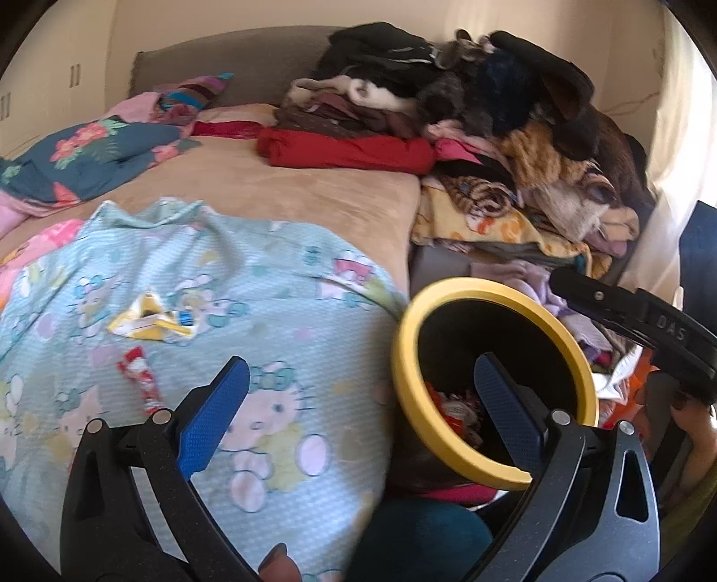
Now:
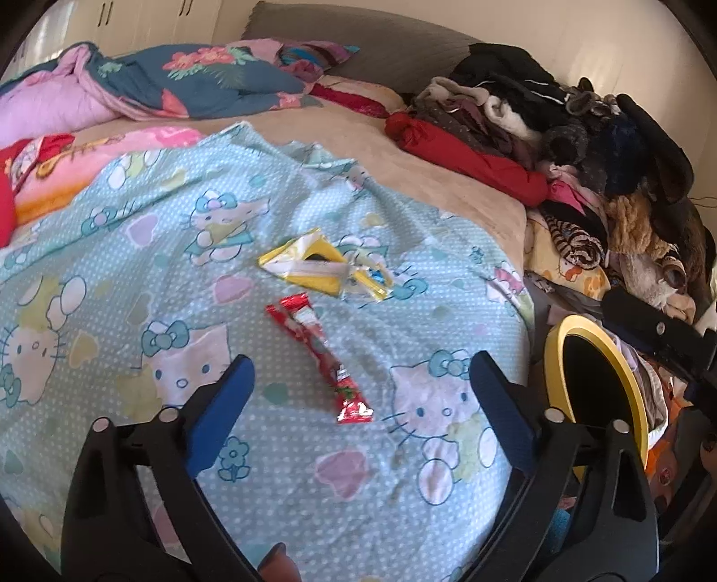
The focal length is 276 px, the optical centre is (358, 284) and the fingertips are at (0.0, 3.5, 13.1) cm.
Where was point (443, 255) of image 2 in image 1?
[264, 270]
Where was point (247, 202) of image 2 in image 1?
[111, 277]
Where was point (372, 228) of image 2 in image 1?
[205, 265]
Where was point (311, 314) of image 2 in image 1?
[141, 363]
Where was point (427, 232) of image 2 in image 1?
[256, 251]
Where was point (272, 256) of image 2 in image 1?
[117, 323]
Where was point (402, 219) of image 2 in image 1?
[230, 247]
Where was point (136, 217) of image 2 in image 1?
[40, 317]
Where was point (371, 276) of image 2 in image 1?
[177, 318]
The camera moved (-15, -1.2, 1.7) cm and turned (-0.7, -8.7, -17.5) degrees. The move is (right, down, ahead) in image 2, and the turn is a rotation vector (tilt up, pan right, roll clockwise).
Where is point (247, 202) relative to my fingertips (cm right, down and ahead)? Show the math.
Same point in image 1: (111, 277)
Lens distortion: too large to triangulate
Depth by eye ≈ 29.6 cm
Right of the camera ≈ -13.0 cm
Down from the camera ≈ -9.7 cm
Offset = (right, down, depth) − fingertips = (-13.0, -9.7, 29.6) − (0.0, 3.5, 13.1) = (-13.0, -13.2, 16.5) cm
Would closing now pinch that exact spot? no
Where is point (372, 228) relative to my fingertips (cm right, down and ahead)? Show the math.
Same point in image 1: (205, 265)
Lens distortion: too large to triangulate
Depth by eye ≈ 32.7 cm
Right of the camera ≈ 1.7 cm
Down from the camera ≈ -6.8 cm
Offset = (right, down, depth) − fingertips = (1.7, -6.8, 32.7) − (0.0, 3.5, 13.1) = (1.7, -10.3, 19.6) cm
Would closing now pinch that exact spot? no
